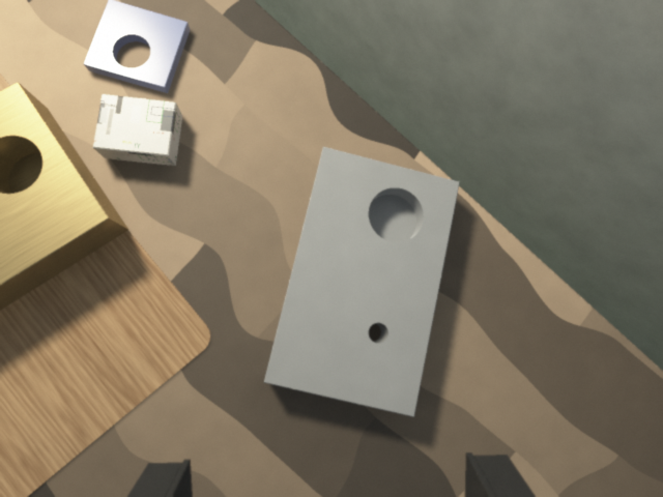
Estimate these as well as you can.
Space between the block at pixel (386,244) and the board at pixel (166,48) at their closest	13 cm
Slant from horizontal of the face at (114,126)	0 degrees
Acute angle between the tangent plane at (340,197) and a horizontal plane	0 degrees
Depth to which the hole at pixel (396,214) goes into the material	2 cm
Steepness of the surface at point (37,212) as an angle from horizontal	0 degrees
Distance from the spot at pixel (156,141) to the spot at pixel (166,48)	8 cm
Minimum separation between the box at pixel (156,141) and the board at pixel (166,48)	2 cm
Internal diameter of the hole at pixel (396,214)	4 cm
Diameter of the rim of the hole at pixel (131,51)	3 cm
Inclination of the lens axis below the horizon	80 degrees
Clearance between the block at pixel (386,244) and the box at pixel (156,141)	11 cm
